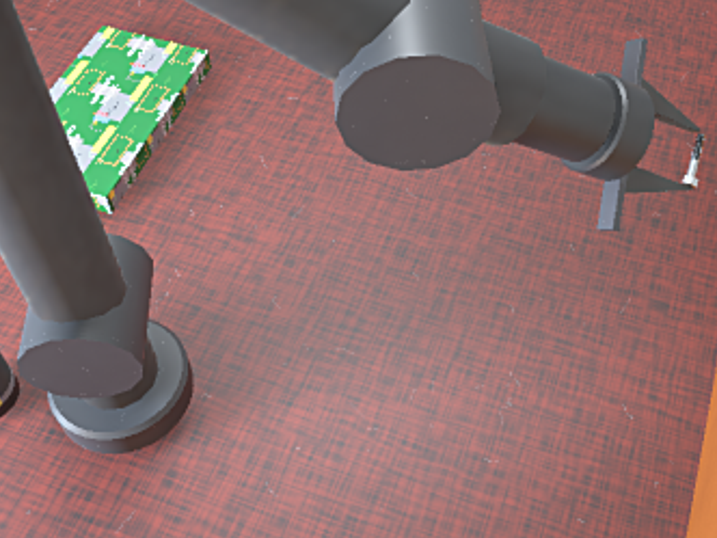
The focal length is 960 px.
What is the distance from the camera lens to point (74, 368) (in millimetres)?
719

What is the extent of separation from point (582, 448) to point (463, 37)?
1.432ft

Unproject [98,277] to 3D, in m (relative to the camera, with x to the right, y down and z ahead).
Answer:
(-0.177, 0.005, 0.678)

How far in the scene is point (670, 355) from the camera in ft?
2.770

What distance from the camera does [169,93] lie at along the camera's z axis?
1024 mm

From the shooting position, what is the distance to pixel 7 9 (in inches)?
19.95

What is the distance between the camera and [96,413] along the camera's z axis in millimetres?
801

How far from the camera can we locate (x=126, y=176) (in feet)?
3.182

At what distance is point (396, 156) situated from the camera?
52.3 centimetres

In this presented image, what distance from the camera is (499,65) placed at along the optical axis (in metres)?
0.513

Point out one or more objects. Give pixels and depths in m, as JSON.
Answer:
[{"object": "box", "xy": [124, 104], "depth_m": 1.017}]

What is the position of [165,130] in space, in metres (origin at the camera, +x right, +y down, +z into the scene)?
(-0.201, -0.146, 1.020)
